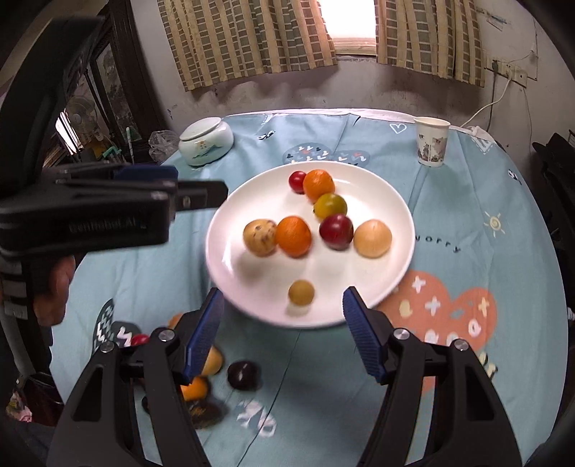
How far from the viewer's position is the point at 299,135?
47.1cm

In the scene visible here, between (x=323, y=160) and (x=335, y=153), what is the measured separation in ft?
0.102

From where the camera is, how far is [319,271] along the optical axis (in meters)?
0.242

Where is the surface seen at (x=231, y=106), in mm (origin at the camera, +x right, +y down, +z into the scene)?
(-311, -755, 1123)

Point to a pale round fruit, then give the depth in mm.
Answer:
[372,238], 224 mm

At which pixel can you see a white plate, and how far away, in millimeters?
[392,201], 260 millimeters

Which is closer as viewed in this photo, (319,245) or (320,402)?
(320,402)

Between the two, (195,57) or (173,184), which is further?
(195,57)

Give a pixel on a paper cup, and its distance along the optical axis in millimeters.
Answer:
[431,140], 289 millimeters

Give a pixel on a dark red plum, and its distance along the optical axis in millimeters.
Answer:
[336,231], 233 millimeters

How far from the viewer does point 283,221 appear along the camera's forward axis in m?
0.246

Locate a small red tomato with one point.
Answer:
[297,181]

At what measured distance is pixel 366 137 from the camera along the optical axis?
415 millimetres

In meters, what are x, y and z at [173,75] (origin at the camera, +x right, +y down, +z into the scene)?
(-0.726, -1.042, 1.029)

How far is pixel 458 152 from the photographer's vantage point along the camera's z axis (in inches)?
13.01

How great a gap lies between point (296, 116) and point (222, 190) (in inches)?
20.16

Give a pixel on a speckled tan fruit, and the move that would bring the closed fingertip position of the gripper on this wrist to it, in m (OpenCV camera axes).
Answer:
(260, 237), offset (-0.029, -0.034, 0.119)

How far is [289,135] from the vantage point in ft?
1.562

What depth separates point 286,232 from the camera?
23.8cm

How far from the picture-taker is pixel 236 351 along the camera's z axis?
0.202 m

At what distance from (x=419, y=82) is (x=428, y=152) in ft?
2.338

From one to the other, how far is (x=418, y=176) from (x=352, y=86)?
78.3 centimetres

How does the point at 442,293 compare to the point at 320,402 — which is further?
the point at 442,293
